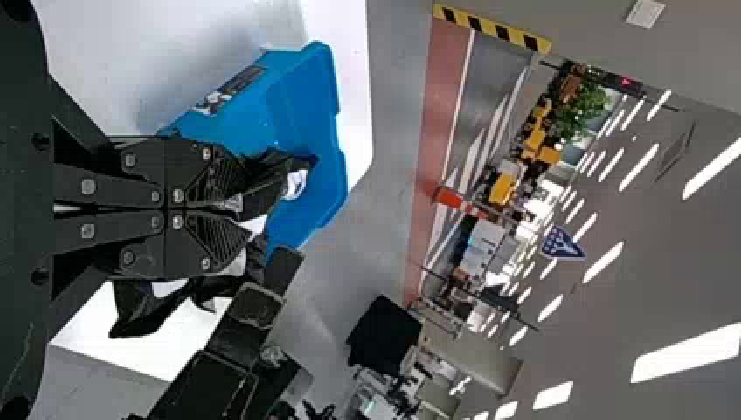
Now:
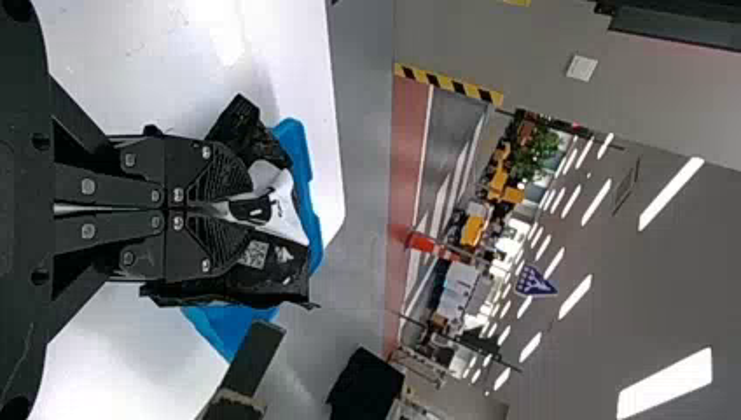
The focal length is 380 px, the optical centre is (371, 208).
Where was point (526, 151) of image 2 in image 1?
[569, 109]
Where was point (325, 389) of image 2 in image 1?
[346, 331]
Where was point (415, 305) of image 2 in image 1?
[437, 259]
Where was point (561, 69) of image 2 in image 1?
[621, 13]
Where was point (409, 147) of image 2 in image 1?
[444, 97]
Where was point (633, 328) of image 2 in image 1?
[660, 297]
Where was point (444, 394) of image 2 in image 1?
[460, 345]
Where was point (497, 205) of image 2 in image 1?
[530, 165]
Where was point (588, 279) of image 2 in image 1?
[618, 246]
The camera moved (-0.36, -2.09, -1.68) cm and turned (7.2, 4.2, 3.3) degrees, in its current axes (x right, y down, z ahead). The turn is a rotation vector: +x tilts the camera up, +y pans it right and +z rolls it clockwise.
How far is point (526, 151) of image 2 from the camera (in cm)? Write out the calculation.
Match in image 1: (569, 109)
Lens distortion: small
Without the rotation = (569, 109) rotated by (-7.2, -4.2, -3.3) degrees = (526, 151)
Parallax in x = 526 − 526 = 0 px, too small to triangulate
Depth ≈ 984.4 cm
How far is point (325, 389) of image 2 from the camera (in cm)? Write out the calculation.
Match in image 1: (346, 331)
Lens distortion: small
Without the rotation = (346, 331) rotated by (-7.2, -4.2, -3.3) degrees = (325, 390)
Parallax in y = 390 − 389 = 1 px, too small to triangulate
Depth ≈ 420.6 cm
